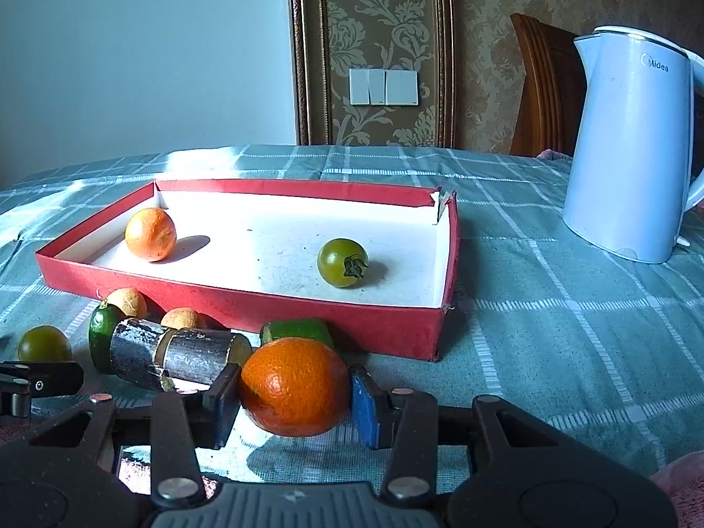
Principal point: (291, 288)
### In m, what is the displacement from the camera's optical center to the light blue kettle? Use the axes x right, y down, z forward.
(0.318, -0.072, 0.284)

